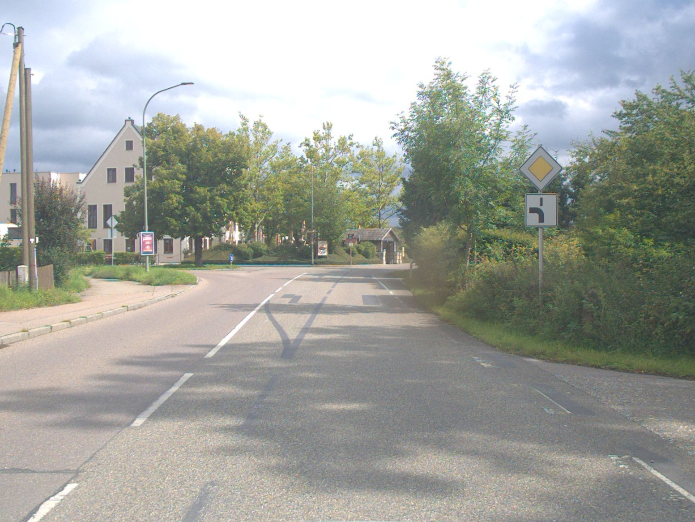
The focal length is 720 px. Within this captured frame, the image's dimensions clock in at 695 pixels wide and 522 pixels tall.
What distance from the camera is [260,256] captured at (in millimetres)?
69323

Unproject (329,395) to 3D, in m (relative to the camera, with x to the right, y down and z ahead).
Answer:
(-0.20, 1.40, 7.92)

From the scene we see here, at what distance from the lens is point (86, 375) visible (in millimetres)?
8916

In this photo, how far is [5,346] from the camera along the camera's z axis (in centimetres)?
1152

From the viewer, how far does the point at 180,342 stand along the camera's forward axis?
12423 millimetres

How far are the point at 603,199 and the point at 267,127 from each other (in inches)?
2190

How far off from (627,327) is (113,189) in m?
70.1

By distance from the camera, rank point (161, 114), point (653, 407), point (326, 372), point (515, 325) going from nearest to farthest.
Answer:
point (653, 407)
point (326, 372)
point (515, 325)
point (161, 114)

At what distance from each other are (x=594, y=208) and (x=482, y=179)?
7.14m

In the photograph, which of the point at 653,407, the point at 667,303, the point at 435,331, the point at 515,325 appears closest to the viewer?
the point at 653,407

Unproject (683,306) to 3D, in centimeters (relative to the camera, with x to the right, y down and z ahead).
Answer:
(497, 64, 1073)

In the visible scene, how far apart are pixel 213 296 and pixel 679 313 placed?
17598 millimetres

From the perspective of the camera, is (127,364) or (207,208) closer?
(127,364)

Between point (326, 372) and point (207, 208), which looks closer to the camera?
point (326, 372)

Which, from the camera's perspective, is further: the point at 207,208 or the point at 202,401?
the point at 207,208

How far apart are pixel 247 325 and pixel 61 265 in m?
19.3

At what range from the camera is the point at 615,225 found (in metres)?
21.9

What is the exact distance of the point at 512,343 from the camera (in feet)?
40.5

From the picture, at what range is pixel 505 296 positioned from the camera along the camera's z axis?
50.8 feet

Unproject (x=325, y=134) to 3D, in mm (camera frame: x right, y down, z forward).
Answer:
(-2398, -13054, 78400)

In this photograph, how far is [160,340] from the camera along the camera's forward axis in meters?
12.7

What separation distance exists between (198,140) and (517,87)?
1682 inches

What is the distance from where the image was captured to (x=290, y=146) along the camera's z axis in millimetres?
75540
